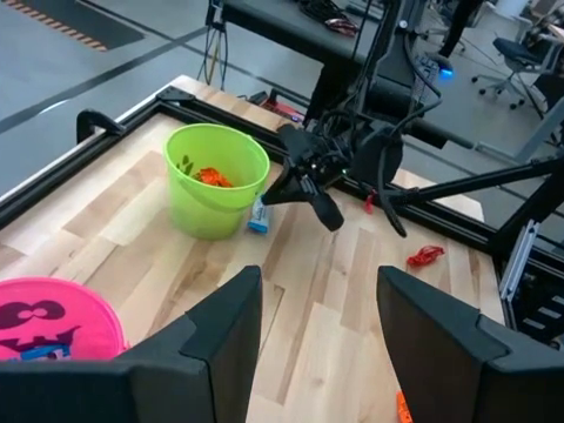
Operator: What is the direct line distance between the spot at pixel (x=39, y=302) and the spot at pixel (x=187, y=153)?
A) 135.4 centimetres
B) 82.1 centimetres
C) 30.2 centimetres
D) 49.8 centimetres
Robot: C) 30.2 centimetres
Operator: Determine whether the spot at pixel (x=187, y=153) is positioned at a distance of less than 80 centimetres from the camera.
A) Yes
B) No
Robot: A) Yes
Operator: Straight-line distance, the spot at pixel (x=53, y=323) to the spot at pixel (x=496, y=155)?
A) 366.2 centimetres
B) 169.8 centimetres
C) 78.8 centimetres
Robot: A) 366.2 centimetres
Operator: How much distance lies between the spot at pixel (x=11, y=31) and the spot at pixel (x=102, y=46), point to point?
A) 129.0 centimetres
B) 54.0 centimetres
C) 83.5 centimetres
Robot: B) 54.0 centimetres
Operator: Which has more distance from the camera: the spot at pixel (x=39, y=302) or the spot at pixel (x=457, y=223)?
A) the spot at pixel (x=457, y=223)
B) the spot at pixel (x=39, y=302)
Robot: A) the spot at pixel (x=457, y=223)
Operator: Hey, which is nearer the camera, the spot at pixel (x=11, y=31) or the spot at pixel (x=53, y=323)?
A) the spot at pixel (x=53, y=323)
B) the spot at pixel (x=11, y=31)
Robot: A) the spot at pixel (x=53, y=323)
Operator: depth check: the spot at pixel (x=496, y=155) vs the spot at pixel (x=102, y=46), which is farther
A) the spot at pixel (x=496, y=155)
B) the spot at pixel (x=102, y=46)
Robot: A) the spot at pixel (x=496, y=155)
